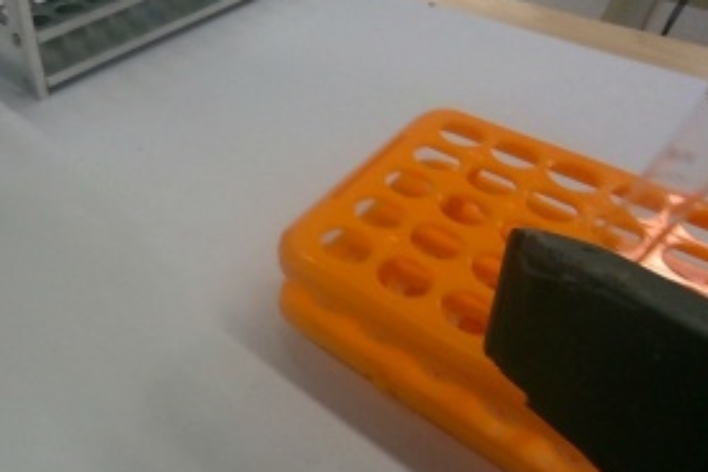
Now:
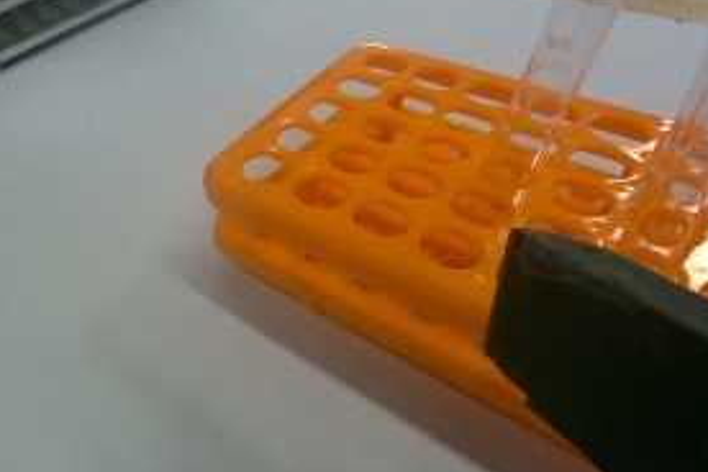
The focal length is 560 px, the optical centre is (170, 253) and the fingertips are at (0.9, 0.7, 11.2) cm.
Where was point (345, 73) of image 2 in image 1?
[420, 139]
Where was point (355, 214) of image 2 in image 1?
[442, 307]
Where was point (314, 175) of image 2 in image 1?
[396, 257]
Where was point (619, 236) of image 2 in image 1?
out of view
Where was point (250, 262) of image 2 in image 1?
[319, 336]
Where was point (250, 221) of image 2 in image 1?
[325, 297]
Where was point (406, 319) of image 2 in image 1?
[483, 415]
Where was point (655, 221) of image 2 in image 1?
out of view
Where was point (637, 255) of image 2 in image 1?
out of view
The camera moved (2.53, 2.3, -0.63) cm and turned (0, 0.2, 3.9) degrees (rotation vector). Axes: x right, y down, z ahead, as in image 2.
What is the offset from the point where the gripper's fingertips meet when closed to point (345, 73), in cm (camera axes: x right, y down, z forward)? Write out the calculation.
In image 1: (420, 139)
Lens distortion: small
With the camera's turn undone = (420, 139) rotated by (0, -0.2, -3.9) degrees = (409, 123)
Shift in x = 409 - 345 = 64 px
Pixels from centre = 409 - 170 = 239 px
Depth = (focal length × move right - pixels from centre × move ahead) / shift = (560 × 2.53 - 239 × (-0.63)) / 64 = (1416.8 - (-150.57)) / 64 = 1567.37 / 64 = 24.5 cm
Right of the camera = (x - centre x) × depth / focal length = (345 - 170) × 24.5 / 560 = 7.7 cm
Down from the camera = (y - centre y) × depth / focal length = (73 - 253) × 24.5 / 560 = -7.9 cm
Offset = (right, down, depth) - fingertips = (7.7, -7.9, 24.5) - (0.9, 0.7, 11.2) = (6.8, -8.6, 13.3) cm
Between the fingers? no
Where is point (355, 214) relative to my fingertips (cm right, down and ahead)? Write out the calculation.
In image 1: (442, 307)
Lens distortion: small
With the camera's turn undone = (442, 307) rotated by (0, -0.2, -3.9) degrees = (443, 288)
Shift in x = 443 - 355 = 88 px
Pixels from centre = 443 - 170 = 273 px
Depth = (focal length × move right - pixels from centre × move ahead) / shift = (560 × 2.53 - 273 × (-0.63)) / 88 = (1416.8 - (-171.99)) / 88 = 1588.79 / 88 = 18.1 cm
Right of the camera = (x - centre x) × depth / focal length = (355 - 170) × 18.1 / 560 = 6.0 cm
Down from the camera = (y - centre y) × depth / focal length = (214 - 253) × 18.1 / 560 = -1.3 cm
Offset = (right, down, depth) - fingertips = (6.0, -1.3, 18.1) - (0.9, 0.7, 11.2) = (5.1, -2.0, 6.9) cm
Between the fingers? no
